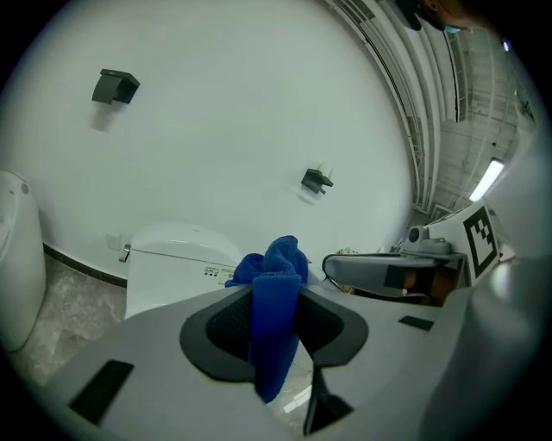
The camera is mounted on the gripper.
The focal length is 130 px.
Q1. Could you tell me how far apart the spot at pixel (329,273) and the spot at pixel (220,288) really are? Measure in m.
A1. Approx. 0.426 metres.

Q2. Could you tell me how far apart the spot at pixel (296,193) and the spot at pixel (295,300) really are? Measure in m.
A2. Approx. 0.697 metres.

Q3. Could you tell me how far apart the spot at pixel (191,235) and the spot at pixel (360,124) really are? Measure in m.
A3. Approx. 1.244 metres.

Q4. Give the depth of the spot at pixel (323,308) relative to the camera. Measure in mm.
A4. Approx. 67 millimetres.

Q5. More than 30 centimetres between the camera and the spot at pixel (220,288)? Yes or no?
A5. Yes.

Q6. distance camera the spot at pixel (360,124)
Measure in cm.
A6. Approx. 72.6 centimetres.

